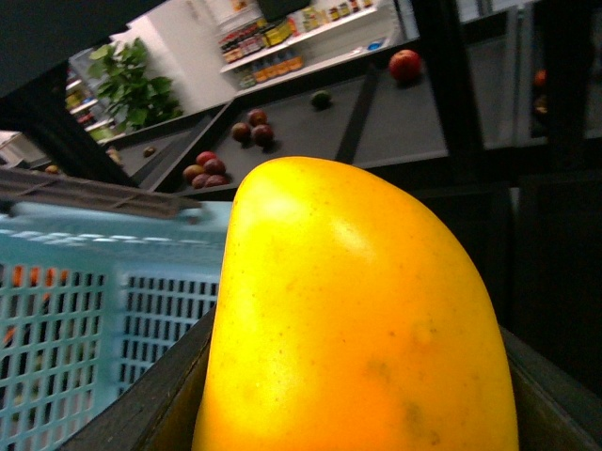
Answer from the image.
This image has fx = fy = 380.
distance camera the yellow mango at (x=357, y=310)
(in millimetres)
Approx. 63mm.
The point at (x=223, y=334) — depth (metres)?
Approx. 0.069m.
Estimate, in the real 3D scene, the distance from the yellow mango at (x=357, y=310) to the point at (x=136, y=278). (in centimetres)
Approx. 44.2cm.
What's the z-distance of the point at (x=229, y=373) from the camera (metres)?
Approx. 0.065m.
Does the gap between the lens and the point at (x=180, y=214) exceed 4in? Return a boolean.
True
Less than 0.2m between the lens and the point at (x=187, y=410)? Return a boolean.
True
